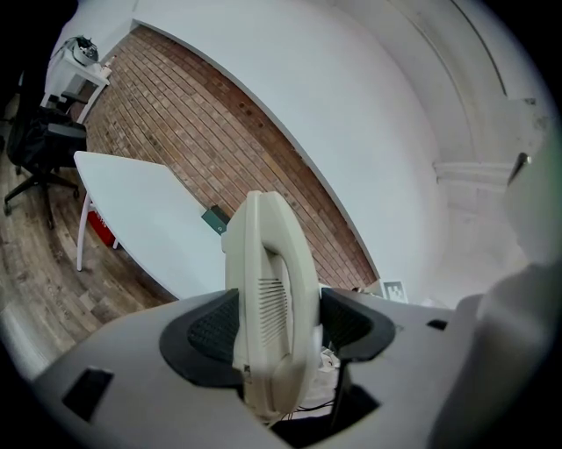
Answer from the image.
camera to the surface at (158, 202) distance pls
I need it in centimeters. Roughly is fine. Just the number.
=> 44
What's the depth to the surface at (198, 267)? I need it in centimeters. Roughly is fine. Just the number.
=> 42
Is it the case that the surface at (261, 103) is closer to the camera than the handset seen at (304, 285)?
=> no
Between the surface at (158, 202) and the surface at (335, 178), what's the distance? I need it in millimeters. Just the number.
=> 930
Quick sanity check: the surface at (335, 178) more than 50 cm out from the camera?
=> yes
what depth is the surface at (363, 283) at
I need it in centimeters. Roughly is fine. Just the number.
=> 128
